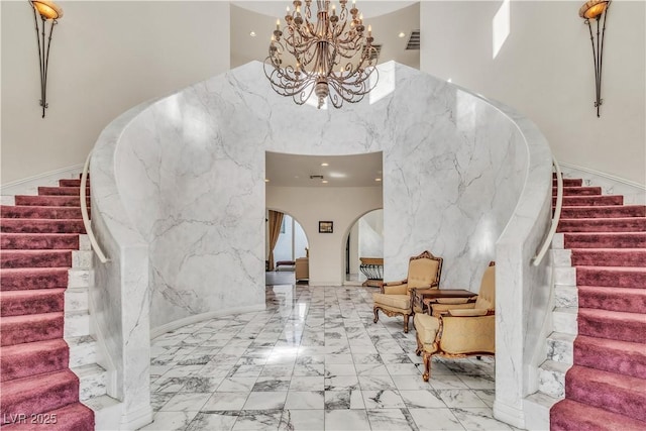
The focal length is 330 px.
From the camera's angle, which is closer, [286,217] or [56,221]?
[56,221]

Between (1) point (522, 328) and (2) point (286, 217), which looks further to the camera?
(2) point (286, 217)

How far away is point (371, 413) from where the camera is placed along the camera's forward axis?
2.78 m

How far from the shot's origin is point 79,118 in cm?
604

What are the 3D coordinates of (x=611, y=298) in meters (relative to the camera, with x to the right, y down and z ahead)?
(2.41, 0.69, 2.74)

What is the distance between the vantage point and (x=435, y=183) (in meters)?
6.21

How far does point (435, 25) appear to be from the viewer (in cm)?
827

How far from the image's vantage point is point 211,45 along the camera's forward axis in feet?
24.8

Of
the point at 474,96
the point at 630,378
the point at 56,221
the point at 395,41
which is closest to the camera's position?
the point at 630,378

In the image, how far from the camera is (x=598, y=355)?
2.44 meters

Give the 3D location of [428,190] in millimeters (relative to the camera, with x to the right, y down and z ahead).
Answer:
(2044, -489, 6336)

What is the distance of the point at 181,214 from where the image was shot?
565 cm

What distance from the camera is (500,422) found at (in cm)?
261

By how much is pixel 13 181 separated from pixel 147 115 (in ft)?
8.62

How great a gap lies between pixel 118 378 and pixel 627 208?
5473 millimetres

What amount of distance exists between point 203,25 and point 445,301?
7669mm

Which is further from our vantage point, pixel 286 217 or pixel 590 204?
pixel 286 217

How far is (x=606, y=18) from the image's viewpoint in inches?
186

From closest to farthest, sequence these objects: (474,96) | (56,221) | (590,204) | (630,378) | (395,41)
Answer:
(630,378), (56,221), (590,204), (474,96), (395,41)

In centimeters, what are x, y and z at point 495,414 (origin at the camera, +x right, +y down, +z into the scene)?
(140, 162, 267)

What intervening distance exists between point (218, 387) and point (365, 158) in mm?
5593

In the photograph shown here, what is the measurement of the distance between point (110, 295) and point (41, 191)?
339cm

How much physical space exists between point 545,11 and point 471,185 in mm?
3316
